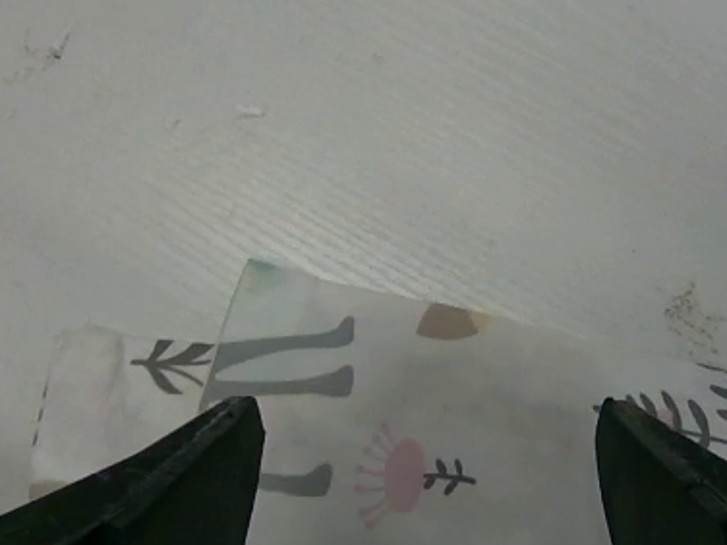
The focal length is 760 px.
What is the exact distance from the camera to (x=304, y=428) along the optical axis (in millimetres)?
201

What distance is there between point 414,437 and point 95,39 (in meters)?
0.143

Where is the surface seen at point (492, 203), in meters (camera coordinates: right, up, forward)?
(0.035, 0.018, 0.205)

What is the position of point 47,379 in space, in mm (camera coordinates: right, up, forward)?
(-85, -29, 210)

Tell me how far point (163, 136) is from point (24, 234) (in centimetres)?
4.7

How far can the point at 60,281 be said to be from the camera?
21.4cm

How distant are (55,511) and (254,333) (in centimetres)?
11.6

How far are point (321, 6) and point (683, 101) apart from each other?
104mm

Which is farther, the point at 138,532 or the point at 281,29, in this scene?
the point at 281,29

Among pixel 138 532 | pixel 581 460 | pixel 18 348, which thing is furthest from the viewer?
pixel 18 348

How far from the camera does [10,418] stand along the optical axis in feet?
0.686

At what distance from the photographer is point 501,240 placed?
0.203 meters

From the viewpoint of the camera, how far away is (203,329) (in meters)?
0.208

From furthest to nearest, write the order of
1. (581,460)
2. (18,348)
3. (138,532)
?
(18,348)
(581,460)
(138,532)

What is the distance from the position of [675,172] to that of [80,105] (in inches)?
6.53

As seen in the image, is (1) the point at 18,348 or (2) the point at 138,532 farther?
(1) the point at 18,348

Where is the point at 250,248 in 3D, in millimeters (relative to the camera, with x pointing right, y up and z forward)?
(-30, 6, 210)

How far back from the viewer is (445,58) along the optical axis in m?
0.213

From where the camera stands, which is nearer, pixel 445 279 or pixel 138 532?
pixel 138 532

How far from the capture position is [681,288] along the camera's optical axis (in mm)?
196

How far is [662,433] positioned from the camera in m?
0.114

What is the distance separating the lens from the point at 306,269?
20.8 cm
